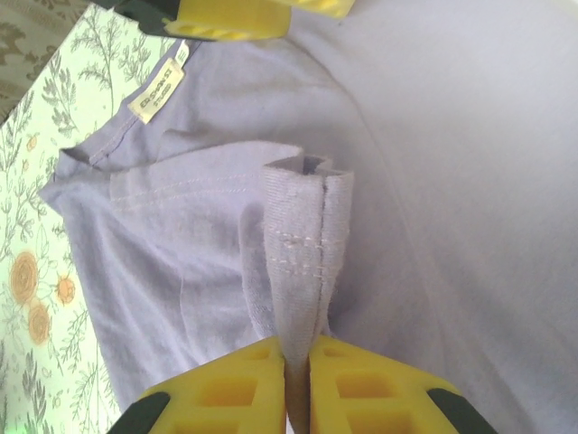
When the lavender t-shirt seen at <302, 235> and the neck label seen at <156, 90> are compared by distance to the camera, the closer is the lavender t-shirt.
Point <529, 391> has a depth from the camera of 11.6cm.
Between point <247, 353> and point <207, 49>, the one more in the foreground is point <247, 353>.
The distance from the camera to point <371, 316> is 13.3cm.
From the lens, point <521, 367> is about 11.8cm away.
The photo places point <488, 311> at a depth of 12.4cm.
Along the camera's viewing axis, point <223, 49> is 19.6cm out.
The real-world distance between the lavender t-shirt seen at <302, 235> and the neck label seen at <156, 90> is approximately 18.8cm.
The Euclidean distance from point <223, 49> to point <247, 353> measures 17.3cm.
